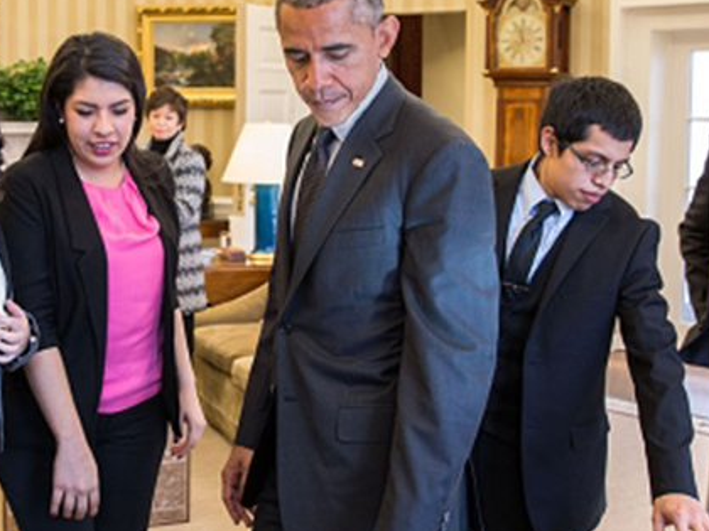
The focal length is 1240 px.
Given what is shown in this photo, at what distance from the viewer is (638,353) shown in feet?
9.07

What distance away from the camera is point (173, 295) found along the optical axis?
2.91 metres

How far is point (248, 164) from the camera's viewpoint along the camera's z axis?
750 centimetres

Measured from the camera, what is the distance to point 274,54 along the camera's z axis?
1038 centimetres

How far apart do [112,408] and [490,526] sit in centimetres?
91

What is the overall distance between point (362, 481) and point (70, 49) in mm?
1149

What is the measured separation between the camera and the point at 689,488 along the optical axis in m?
2.43

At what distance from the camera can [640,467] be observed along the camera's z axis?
19.4 feet

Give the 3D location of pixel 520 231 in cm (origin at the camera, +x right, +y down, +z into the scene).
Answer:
(38, -8, 285)

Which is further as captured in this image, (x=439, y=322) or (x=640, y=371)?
(x=640, y=371)

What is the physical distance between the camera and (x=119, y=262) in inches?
108

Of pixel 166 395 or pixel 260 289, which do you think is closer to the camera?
pixel 166 395

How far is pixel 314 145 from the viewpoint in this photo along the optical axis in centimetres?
239

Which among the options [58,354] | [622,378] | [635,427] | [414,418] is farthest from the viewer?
[622,378]

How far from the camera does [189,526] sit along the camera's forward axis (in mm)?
5020

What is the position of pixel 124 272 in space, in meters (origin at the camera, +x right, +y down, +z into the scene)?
(-0.52, 0.01, 2.75)

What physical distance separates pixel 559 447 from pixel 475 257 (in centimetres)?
82

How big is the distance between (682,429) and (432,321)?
2.58 ft

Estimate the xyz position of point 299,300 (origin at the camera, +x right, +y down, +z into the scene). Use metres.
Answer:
(-0.10, 0.07, 2.28)

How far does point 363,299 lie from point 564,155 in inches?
32.1

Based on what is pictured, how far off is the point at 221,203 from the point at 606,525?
6.75 m

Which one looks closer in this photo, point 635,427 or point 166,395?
point 166,395

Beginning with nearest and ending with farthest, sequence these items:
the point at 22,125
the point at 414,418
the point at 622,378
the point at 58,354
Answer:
the point at 414,418
the point at 58,354
the point at 622,378
the point at 22,125
